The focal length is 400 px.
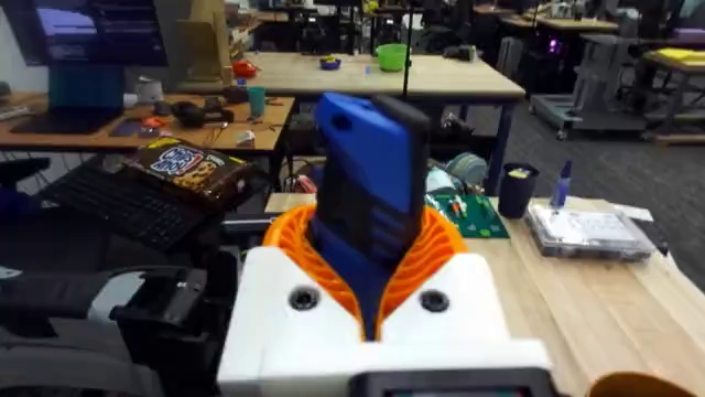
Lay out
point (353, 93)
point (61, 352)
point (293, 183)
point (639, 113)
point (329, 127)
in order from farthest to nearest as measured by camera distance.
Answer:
point (639, 113) → point (353, 93) → point (293, 183) → point (61, 352) → point (329, 127)

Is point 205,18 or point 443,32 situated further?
point 443,32

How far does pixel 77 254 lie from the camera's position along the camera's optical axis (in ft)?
4.686

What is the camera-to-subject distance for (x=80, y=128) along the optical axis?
151.8 cm

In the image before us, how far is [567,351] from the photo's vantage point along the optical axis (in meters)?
0.557

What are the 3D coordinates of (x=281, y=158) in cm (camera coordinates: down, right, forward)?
(-12.9, -28.4, 150.8)

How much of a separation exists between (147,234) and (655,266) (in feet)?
3.118

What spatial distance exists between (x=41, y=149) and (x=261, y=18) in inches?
125.94

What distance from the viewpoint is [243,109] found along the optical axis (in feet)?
5.824

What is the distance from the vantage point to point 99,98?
1.697 m

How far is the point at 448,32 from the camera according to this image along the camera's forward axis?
5.180 m

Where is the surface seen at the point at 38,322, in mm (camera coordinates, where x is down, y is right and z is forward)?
(112, -276, 347)

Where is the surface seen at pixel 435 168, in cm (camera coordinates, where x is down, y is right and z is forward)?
(-6.4, 20.4, 105.1)

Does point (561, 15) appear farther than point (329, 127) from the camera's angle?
Yes

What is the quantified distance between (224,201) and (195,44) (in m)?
1.556

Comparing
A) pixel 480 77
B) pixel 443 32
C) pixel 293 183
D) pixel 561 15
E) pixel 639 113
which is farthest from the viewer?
pixel 443 32

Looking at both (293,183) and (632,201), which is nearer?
(293,183)

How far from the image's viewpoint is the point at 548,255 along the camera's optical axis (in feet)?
2.440

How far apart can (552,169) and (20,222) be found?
3129 millimetres

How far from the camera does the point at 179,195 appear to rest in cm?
86.6

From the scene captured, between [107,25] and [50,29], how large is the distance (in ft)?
0.737

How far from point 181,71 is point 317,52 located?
1.056 metres

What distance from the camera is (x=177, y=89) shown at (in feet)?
6.537
